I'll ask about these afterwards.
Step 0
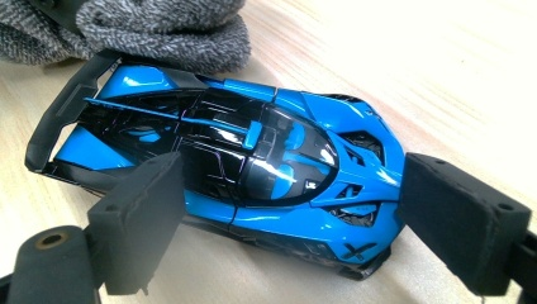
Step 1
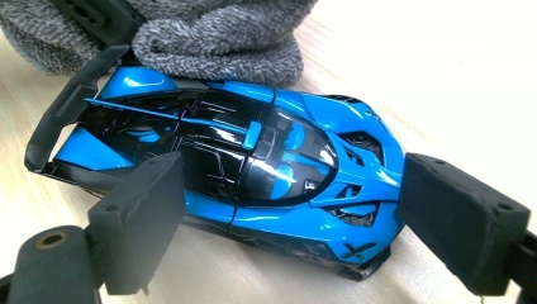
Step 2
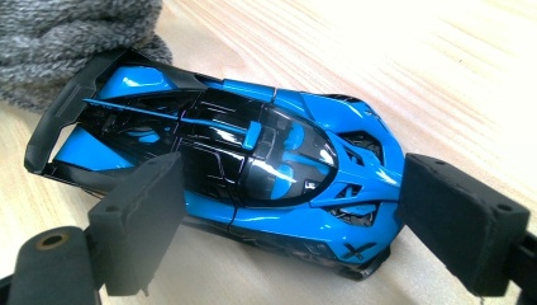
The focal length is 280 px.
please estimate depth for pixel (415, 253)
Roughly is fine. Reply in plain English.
It's about 11 centimeters away.
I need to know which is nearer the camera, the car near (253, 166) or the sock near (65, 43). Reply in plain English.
I'd say the car.
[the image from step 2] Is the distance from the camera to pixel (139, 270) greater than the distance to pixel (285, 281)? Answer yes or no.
No.
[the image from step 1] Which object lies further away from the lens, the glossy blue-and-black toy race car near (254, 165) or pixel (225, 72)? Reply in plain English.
Farther: pixel (225, 72)
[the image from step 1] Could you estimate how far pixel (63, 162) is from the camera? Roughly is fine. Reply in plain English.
Around 10 centimeters.
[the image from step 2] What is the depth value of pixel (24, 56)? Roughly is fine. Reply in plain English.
Estimated at 12 centimeters.
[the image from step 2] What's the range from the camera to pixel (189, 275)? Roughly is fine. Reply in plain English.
Pixel (189, 275) sits about 11 centimeters away.
